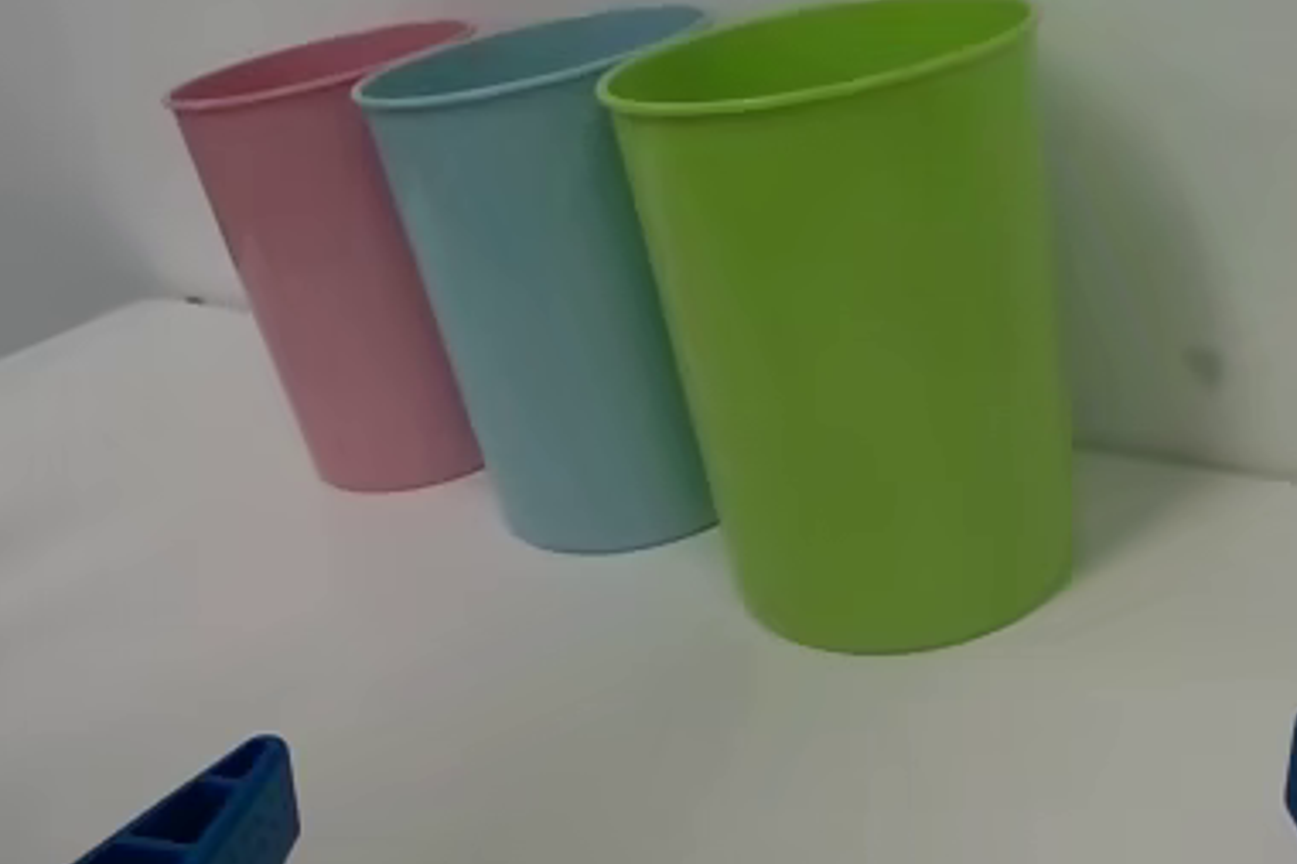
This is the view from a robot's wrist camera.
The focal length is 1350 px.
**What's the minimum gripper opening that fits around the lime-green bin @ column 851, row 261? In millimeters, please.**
141

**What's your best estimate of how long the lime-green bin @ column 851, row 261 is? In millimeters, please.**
264

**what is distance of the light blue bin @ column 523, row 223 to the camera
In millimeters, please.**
562

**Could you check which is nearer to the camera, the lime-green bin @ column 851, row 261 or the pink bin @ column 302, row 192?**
lime-green bin

